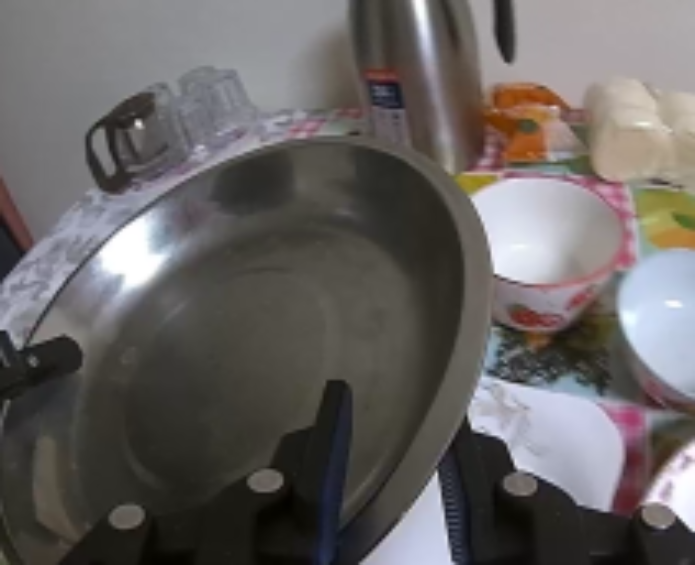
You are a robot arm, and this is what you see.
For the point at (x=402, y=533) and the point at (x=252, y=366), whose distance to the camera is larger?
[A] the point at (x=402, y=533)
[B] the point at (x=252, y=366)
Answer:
A
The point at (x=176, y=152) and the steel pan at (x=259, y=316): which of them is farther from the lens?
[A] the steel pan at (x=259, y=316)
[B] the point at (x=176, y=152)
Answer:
B
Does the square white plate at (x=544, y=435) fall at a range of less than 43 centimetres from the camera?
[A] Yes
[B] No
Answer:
A
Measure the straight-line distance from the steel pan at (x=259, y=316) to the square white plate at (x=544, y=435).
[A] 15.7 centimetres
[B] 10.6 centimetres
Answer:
A
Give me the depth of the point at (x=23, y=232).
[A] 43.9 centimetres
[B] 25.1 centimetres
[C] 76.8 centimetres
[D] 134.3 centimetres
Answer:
D
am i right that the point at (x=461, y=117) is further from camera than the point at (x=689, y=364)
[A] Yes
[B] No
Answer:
A
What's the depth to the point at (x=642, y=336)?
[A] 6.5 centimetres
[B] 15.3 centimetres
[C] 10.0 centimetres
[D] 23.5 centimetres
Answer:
D
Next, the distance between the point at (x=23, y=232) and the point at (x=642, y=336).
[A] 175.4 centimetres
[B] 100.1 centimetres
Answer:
A
